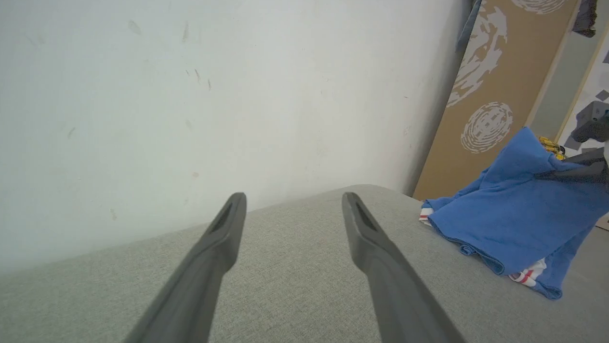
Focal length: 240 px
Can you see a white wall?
yes

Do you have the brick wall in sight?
no

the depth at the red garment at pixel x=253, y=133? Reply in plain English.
I don't see the red garment anywhere in the frame.

